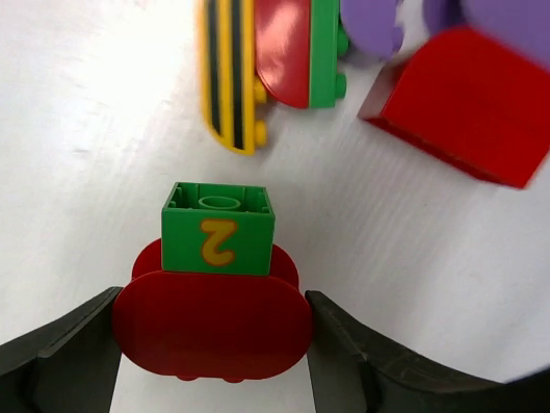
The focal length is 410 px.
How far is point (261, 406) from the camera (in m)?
0.221
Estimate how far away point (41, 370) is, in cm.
8.3
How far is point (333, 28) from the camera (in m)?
0.138
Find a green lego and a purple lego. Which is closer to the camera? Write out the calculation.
Green lego: pixel (217, 226), depth: about 11.4 cm
Purple lego: pixel (369, 20), depth: about 13.7 cm
Compare the depths: 11.4 < 13.7
Answer: green lego
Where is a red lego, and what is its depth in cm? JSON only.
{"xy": [471, 103], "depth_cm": 14.4}
